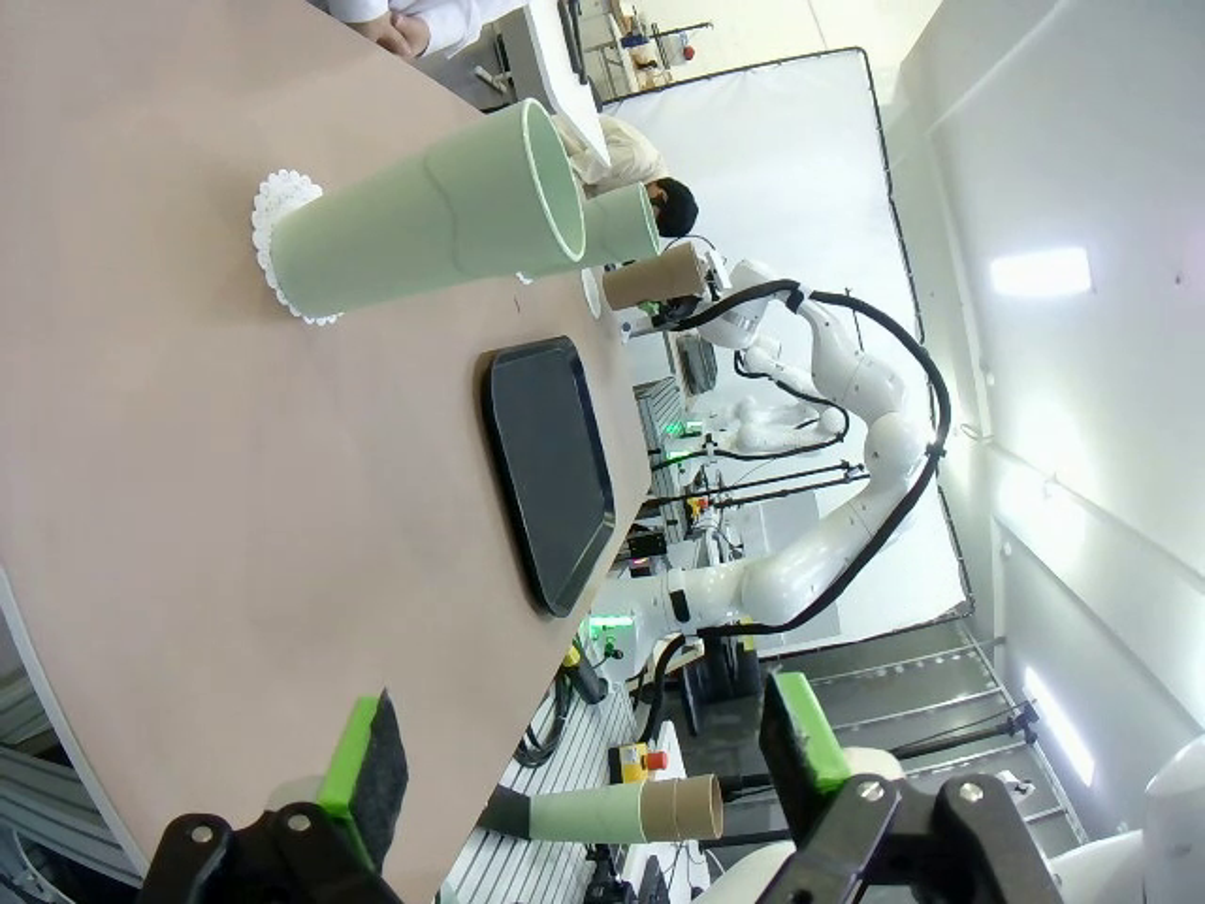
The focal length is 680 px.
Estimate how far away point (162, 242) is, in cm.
25.2
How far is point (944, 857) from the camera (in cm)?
8.4
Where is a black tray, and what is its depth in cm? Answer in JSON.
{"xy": [550, 462], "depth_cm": 76.8}
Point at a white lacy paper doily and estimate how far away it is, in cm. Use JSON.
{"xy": [287, 189], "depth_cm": 35.3}
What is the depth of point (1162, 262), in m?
1.935
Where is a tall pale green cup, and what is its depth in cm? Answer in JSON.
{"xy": [482, 206], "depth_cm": 28.8}
